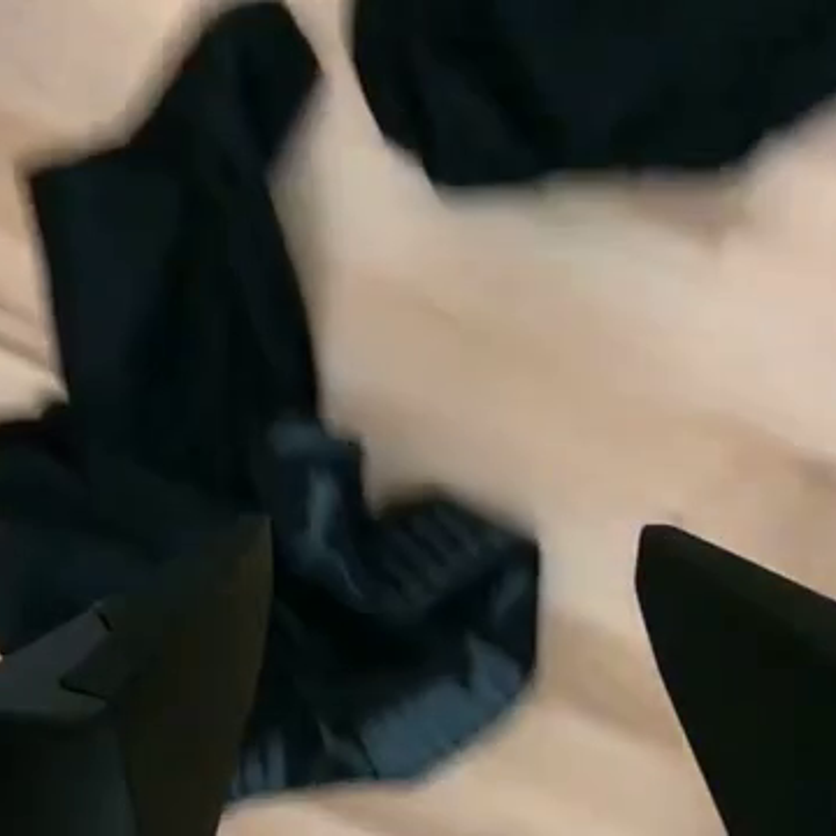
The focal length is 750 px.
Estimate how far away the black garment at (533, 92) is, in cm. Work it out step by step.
Real span ≈ 14.4 cm
Edge pixels: (365, 92), (832, 92)
Apparent span = 832 − 365 = 467 px
Distance from the camera = focal length × real span / apparent span = 750 × 14.4 / 467 = 23.1 cm
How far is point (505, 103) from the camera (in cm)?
22.9
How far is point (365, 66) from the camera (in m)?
0.250
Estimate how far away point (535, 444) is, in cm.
27.5
